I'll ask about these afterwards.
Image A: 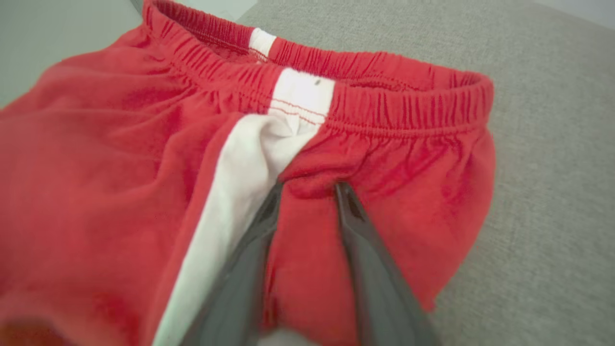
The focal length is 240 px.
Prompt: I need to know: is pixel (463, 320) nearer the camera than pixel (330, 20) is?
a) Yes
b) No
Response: a)

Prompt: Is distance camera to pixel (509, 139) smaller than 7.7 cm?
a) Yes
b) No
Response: b)

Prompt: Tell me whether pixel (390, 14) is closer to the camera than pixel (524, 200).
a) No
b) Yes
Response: a)

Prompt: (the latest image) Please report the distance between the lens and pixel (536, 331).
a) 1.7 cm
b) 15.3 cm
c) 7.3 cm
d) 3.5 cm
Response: c)

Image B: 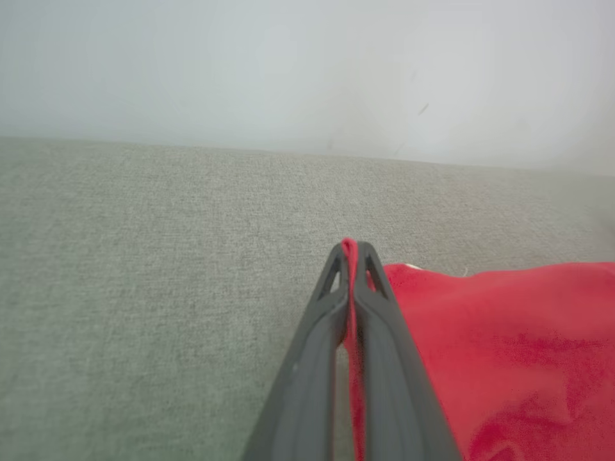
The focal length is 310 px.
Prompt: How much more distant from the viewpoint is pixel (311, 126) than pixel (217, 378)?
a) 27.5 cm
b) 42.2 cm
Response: a)

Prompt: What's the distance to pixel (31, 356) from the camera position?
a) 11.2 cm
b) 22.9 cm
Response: a)

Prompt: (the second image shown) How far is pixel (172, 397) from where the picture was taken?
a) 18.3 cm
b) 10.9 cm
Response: b)

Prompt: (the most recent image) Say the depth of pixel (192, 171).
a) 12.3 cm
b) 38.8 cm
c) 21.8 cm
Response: c)

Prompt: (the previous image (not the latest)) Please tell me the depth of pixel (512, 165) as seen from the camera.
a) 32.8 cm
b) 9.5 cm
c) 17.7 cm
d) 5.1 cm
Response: b)

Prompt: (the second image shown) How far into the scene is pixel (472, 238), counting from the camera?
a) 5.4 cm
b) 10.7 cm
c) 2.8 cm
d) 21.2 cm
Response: d)

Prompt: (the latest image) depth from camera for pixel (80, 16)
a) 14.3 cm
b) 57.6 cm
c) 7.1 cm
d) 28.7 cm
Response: d)

